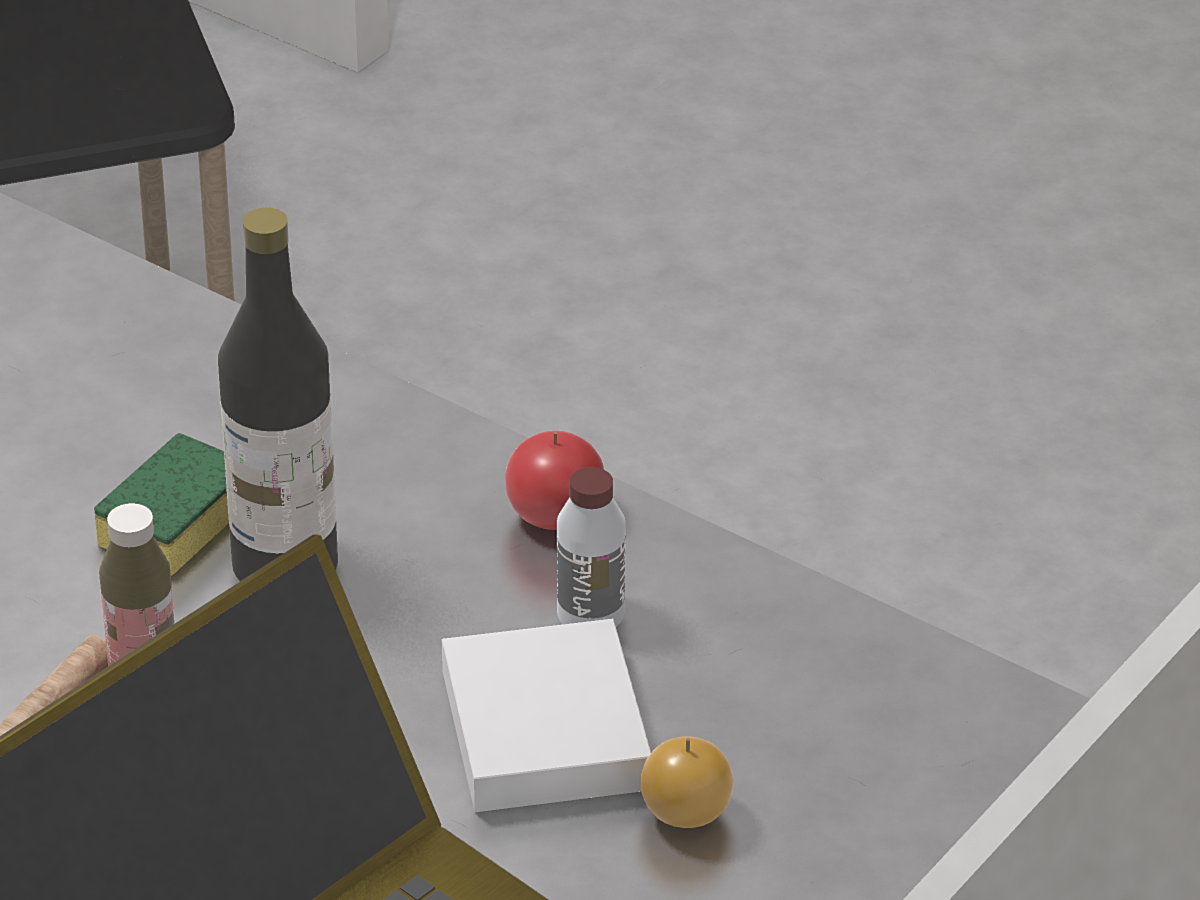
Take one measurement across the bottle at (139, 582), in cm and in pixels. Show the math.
Physical size ~ 4.7 cm
Opposite edges: (100, 586), (170, 580)
Apparent size = sqrt((170 - 100)**2 + (586 - 580)**2) = 70 px
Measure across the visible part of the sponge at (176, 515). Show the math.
Physical size ~ 7.6 cm
Opposite edges: (135, 470), (204, 545)
Apparent size = sqrt((204 - 135)**2 + (545 - 470)**2) = 102 px
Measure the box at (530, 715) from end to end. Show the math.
Physical size ~ 12.4 cm
Opposite edges: (455, 725), (636, 703)
Apparent size = sqrt((636 - 455)**2 + (725 - 703)**2) = 182 px
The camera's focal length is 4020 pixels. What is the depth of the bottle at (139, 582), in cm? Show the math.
Distance = focal length * physical size / apparent size = 4020 * 4.7 / 70 = 269.9 cm
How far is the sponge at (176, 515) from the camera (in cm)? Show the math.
Distance = focal length * physical size / apparent size = 4020 * 7.6 / 102 = 299.5 cm
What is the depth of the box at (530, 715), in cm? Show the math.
Distance = focal length * physical size / apparent size = 4020 * 12.4 / 182 = 273.9 cm
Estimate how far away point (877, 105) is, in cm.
496.1
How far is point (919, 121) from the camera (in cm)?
493.4
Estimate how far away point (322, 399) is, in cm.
277.0
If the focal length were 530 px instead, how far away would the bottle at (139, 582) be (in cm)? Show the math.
Distance = focal length * physical size / apparent size = 530 * 4.7 / 70 = 35.6 cm
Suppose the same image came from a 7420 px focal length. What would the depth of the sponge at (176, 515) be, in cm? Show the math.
Distance = focal length * physical size / apparent size = 7420 * 7.6 / 102 = 552.9 cm
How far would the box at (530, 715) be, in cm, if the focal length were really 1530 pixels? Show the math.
Distance = focal length * physical size / apparent size = 1530 * 12.4 / 182 = 104.2 cm
